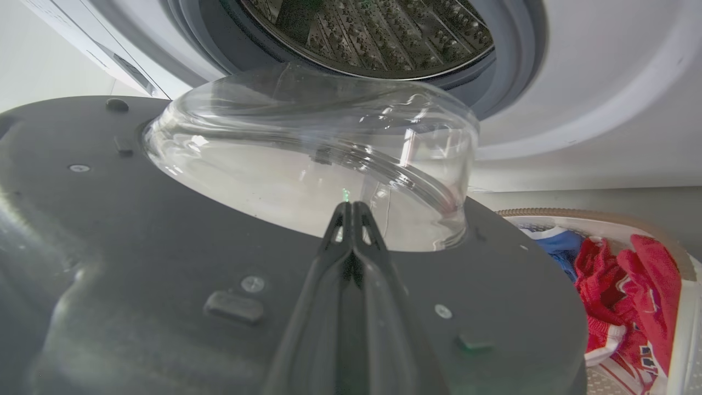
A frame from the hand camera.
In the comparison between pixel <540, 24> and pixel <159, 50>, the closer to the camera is pixel <540, 24>.
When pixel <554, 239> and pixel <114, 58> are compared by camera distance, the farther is pixel <554, 239>.
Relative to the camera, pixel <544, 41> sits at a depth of eighteen centimetres.
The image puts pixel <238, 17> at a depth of thirty-one centimetres.
